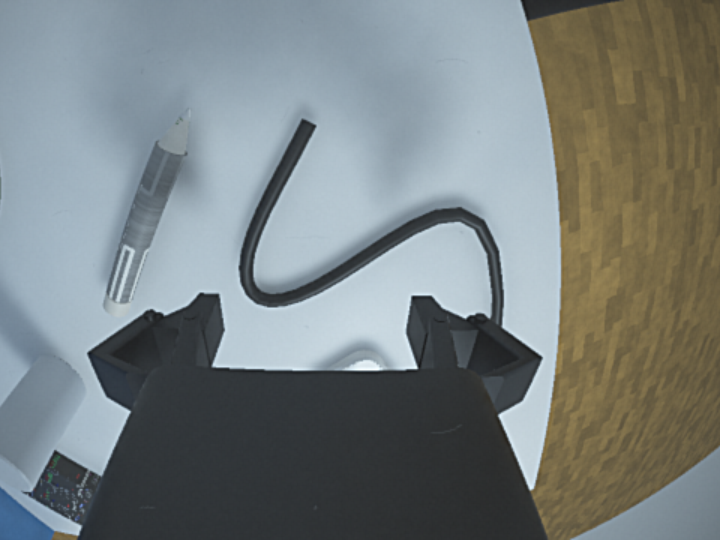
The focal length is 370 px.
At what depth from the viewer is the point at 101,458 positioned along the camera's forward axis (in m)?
0.231

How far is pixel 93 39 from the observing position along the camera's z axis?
110 mm

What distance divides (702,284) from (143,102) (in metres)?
2.450

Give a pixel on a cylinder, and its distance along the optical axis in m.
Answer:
(30, 423), 0.136 m

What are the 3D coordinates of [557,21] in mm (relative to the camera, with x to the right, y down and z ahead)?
(658, -782, 891)

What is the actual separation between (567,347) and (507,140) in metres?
1.651

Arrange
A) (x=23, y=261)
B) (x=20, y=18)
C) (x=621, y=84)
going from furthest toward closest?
(x=621, y=84)
(x=23, y=261)
(x=20, y=18)

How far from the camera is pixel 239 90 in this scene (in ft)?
0.436

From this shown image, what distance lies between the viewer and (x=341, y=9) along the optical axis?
0.403 ft

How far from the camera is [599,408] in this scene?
1770 millimetres

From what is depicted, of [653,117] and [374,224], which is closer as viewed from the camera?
[374,224]

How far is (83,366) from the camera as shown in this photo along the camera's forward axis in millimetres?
186

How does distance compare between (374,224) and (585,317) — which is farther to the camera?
(585,317)

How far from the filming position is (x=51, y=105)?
0.390 ft

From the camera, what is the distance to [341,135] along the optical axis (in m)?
0.147

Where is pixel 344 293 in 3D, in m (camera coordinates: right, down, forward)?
(-0.008, 0.011, 0.180)

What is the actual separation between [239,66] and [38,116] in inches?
4.20

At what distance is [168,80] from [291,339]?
0.458 ft

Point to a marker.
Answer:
(146, 215)
